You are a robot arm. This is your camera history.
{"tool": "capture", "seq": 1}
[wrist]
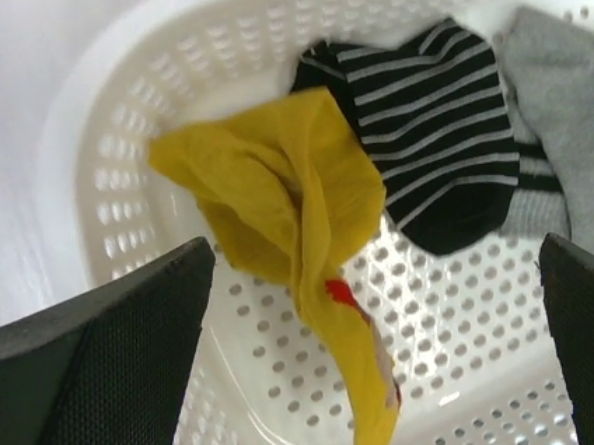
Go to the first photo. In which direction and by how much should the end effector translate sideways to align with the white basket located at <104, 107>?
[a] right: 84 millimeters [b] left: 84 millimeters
[b]

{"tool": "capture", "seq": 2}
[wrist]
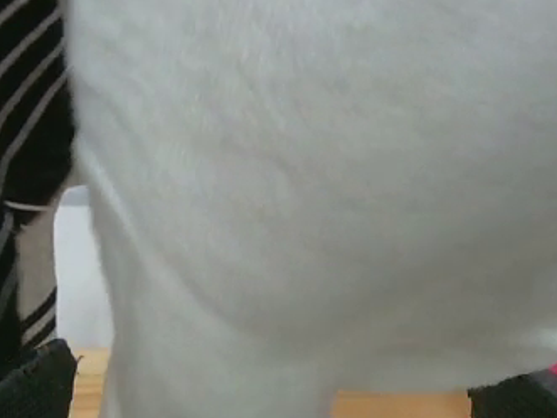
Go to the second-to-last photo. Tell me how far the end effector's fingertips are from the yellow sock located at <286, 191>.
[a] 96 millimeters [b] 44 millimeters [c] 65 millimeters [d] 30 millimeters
[c]

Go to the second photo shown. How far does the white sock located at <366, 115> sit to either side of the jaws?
Right: 13 millimeters.

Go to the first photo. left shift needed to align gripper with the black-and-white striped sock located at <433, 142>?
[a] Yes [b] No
[b]

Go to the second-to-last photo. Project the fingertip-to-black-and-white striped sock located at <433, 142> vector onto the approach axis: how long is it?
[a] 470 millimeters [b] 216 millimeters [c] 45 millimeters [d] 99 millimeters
[d]

